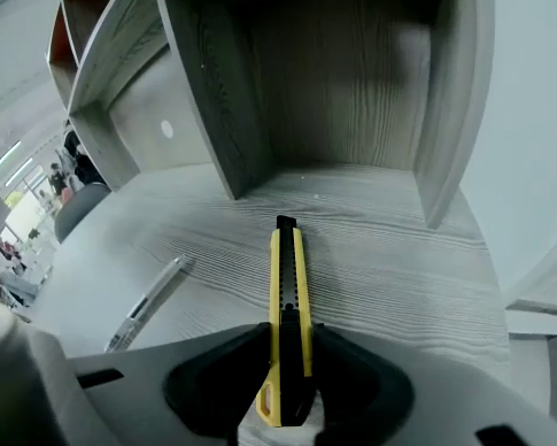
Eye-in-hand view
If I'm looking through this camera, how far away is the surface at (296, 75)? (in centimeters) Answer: The depth is 21.0 cm.
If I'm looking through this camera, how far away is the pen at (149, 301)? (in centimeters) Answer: The depth is 15.1 cm.
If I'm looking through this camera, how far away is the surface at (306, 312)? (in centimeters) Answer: The depth is 10.5 cm.
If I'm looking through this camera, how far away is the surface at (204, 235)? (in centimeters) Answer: The depth is 21.6 cm.
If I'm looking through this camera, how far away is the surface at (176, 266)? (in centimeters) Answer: The depth is 18.0 cm.
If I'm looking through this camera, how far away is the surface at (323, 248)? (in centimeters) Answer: The depth is 16.0 cm.
